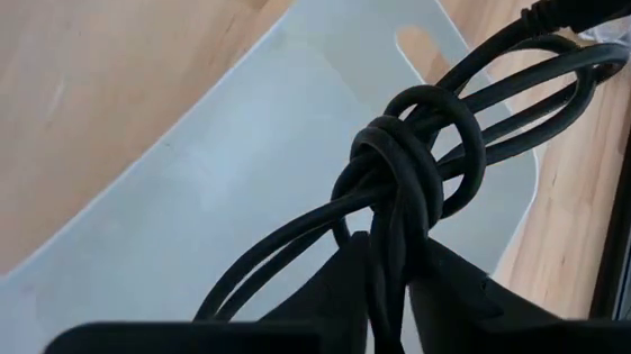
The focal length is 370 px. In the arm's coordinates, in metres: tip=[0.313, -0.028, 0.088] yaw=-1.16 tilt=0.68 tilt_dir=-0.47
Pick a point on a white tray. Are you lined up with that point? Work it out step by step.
White tray: pixel (239, 170)
Going straight down, the gripper lands at: (277, 225)
Gap right in the picture ≈ -0.020 m
Gap up in the picture ≈ 0.028 m
Picture right, in the arm's axes = (cos(yaw), sin(yaw)) = (cos(-1.16), sin(-1.16)) = (0.399, -0.917)
Picture up, in the arm's axes = (-sin(yaw), cos(yaw)) = (0.917, 0.399)
Move = gap right · picture right + gap up · picture up = -0.020 · (0.399, -0.917) + 0.028 · (0.917, 0.399) = (0.018, 0.030) m
New position = tip + move = (0.313, -0.028) + (0.018, 0.030) = (0.331, 0.002) m
Length of the move = √(0.018² + 0.030²) = 0.035 m
Lined up (within 0.02 m)? 0.035 ≥ 0.02, so no
